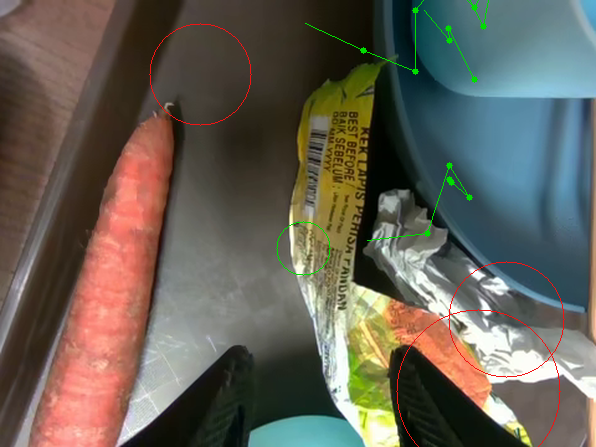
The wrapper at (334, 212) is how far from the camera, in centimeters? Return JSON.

{"value_cm": 11.6}

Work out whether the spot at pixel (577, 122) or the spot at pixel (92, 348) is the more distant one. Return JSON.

{"value": "spot at pixel (577, 122)"}

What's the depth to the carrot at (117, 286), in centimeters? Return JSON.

{"value_cm": 13.0}

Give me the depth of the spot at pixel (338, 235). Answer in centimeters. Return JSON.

{"value_cm": 11.5}

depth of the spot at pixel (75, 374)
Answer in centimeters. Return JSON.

{"value_cm": 12.9}

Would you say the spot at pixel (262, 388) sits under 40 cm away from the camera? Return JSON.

{"value": true}

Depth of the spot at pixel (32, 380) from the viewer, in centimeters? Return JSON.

{"value_cm": 15.0}

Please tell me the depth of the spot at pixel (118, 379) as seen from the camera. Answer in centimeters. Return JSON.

{"value_cm": 13.5}

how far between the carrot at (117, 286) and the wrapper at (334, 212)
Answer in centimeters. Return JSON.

{"value_cm": 7.2}

